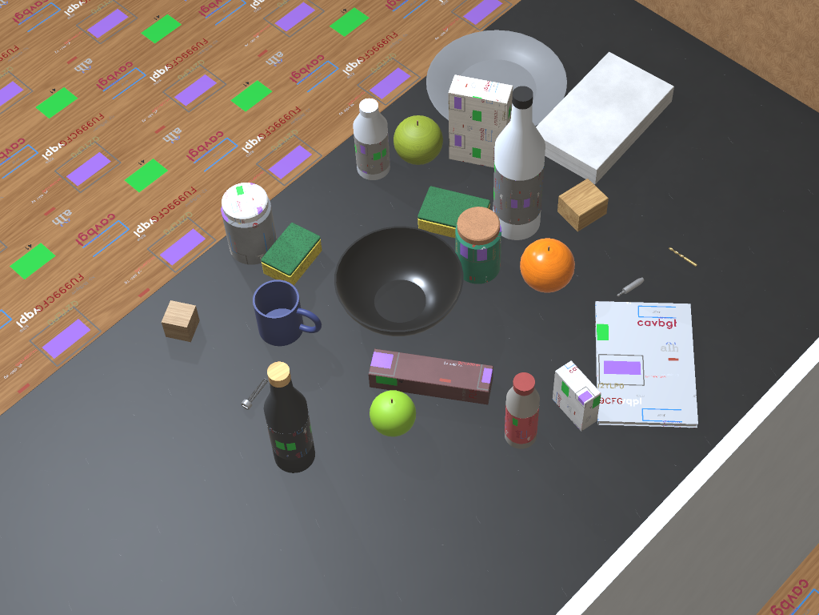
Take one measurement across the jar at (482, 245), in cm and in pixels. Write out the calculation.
Physical size ≈ 6.9 cm
Endpoints: (455, 245), (501, 245)
Size in pixels = 501 - 455 = 46 px
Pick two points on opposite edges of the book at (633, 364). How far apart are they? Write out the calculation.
Physical size ≈ 14.5 cm
Endpoints: (596, 365), (693, 363)
Size in pixels = √((693 - 596)² + (365 - 363)²) = 97 px
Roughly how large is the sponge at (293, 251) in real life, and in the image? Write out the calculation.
Physical size ≈ 9.4 cm
Endpoints: (273, 277), (310, 231)
Size in pixels = √((310 - 273)² + (277 - 231)²) = 59 px
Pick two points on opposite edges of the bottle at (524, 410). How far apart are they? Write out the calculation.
Physical size ≈ 4.6 cm
Endpoints: (506, 409), (538, 412)
Size in pixels = √((538 - 506)² + (412 - 409)²) = 32 px
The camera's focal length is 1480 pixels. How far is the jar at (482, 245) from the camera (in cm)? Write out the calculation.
Distance from the camera = focal length × physical size / size in pixels = 1480 × 6.9 / 46 = 222.0 cm
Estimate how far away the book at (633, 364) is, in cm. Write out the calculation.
Distance from the camera = focal length × physical size / size in pixels = 1480 × 14.5 / 97 = 221.2 cm
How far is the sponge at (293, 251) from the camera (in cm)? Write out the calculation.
Distance from the camera = focal length × physical size / size in pixels = 1480 × 9.4 / 59 = 235.8 cm
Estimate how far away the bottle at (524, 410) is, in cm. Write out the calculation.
Distance from the camera = focal length × physical size / size in pixels = 1480 × 4.6 / 32 = 212.7 cm
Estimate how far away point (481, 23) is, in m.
3.63
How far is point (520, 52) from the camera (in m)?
2.57
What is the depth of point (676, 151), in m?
2.45
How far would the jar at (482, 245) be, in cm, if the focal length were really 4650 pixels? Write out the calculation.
Distance from the camera = focal length × physical size / size in pixels = 4650 × 6.9 / 46 = 697.5 cm
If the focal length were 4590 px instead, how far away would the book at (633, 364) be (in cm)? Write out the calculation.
Distance from the camera = focal length × physical size / size in pixels = 4590 × 14.5 / 97 = 686.1 cm
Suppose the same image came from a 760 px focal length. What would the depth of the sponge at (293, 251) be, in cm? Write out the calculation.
Distance from the camera = focal length × physical size / size in pixels = 760 × 9.4 / 59 = 121.1 cm
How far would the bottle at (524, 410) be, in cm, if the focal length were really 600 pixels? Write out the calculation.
Distance from the camera = focal length × physical size / size in pixels = 600 × 4.6 / 32 = 86.2 cm
